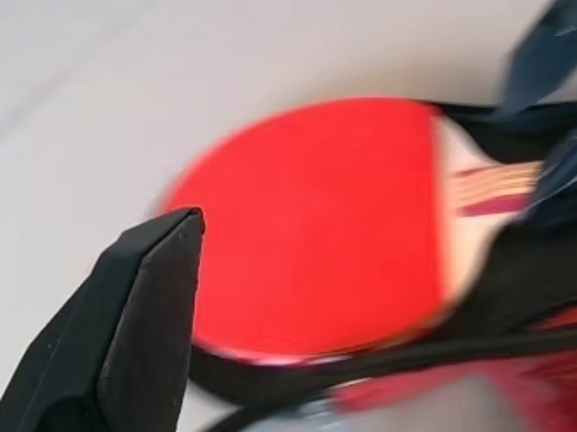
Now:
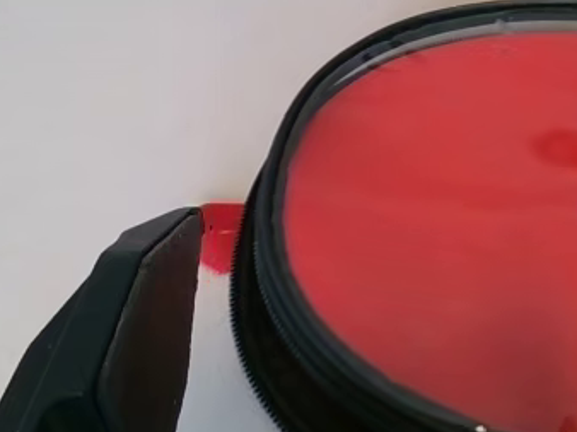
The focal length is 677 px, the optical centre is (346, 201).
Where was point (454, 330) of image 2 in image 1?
out of view
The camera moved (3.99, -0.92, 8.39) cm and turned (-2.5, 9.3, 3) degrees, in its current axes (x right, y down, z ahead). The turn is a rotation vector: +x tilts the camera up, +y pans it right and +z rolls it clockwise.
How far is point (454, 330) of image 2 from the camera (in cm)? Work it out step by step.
In image 1: out of view, so can't triangulate
Depth: about 17.3 cm
